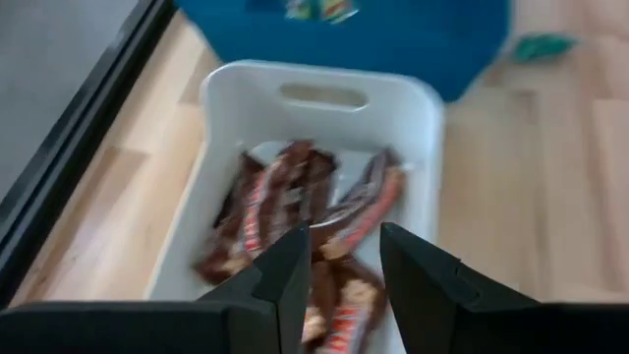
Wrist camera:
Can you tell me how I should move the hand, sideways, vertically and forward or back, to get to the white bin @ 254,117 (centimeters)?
5.6 cm to the left, 2.0 cm up and 13.2 cm forward
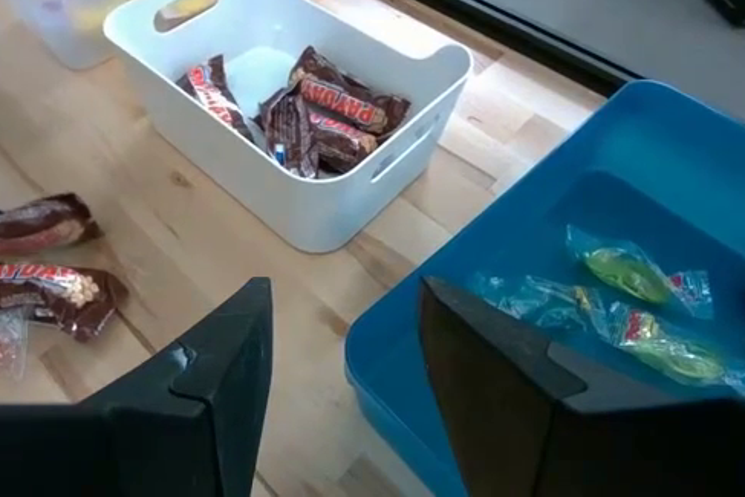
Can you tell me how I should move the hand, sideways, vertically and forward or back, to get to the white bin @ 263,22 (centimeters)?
4.9 cm to the left, 6.3 cm up and 32.1 cm forward
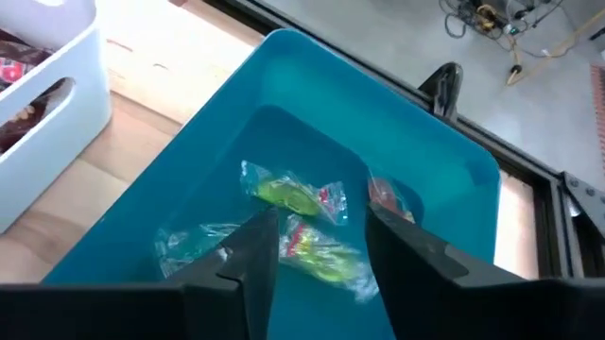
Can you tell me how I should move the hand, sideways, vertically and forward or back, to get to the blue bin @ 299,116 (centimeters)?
1.3 cm to the left, 0.5 cm up and 16.1 cm forward
